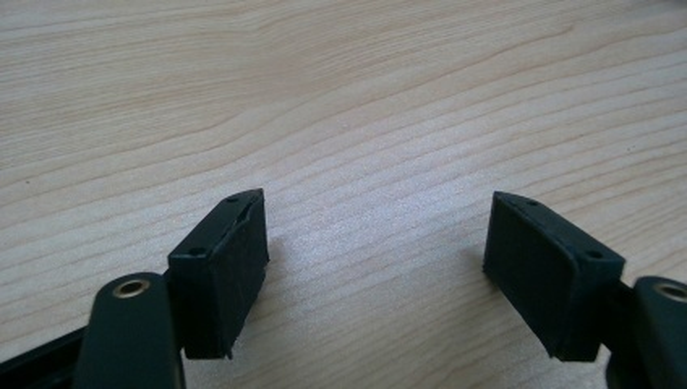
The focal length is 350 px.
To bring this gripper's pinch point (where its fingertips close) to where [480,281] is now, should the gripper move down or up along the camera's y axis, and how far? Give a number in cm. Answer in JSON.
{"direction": "down", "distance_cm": 1.9}

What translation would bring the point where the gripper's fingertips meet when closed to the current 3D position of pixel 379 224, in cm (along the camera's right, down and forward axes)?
(0.2, 0.2, 0.2)

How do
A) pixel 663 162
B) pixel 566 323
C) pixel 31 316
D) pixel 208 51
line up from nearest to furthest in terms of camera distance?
1. pixel 566 323
2. pixel 31 316
3. pixel 663 162
4. pixel 208 51

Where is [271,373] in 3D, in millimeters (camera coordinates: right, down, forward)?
(-19, 48, 94)

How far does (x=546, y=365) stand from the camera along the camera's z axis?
0.095 meters

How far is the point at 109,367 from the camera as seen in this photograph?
4.6cm

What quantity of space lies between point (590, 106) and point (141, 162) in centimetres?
17.4

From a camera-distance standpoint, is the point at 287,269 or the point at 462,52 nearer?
the point at 287,269

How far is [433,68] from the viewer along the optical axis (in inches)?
5.91

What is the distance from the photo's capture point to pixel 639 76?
0.149 meters

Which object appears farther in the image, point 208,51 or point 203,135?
point 208,51

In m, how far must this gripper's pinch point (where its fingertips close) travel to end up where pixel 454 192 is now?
0.031

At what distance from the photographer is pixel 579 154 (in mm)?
129

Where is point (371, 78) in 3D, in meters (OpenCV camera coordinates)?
(0.012, -0.049, 0.147)

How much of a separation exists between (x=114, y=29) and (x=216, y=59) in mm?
54

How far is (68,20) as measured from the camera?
0.164 meters

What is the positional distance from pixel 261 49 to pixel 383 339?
128 mm

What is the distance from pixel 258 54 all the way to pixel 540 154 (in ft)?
0.400

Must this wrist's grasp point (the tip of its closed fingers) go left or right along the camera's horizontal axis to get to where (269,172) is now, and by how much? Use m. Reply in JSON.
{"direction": "left", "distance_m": 0.036}

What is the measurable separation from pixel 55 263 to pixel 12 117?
7.0 cm

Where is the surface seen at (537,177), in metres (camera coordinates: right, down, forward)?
(0.069, -0.006, 0.124)

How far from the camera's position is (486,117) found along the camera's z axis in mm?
137

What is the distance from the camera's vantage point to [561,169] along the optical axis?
0.126 meters

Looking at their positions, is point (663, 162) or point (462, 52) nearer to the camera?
point (663, 162)

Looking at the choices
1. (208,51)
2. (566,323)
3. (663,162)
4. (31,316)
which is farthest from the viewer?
(208,51)

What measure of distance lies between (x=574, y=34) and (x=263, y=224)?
168mm

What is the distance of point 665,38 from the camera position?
0.526ft
